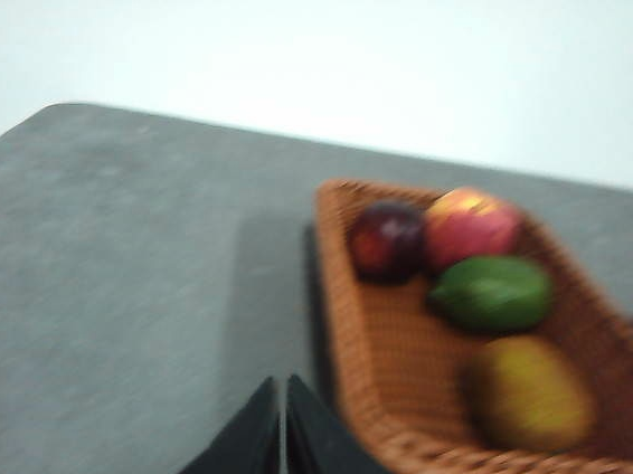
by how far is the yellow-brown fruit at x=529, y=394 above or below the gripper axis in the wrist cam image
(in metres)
0.083 meters down relative to the gripper axis.
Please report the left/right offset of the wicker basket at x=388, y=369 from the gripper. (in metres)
Estimate: 0.066 meters to the right.
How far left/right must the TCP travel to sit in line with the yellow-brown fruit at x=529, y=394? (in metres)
0.127 meters to the right to line up with the yellow-brown fruit at x=529, y=394.
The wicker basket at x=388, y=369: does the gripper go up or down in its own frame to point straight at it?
To aim directly at the wicker basket at x=388, y=369, the end effector must shift, in its own frame, down.
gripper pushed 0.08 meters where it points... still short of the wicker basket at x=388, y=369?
yes
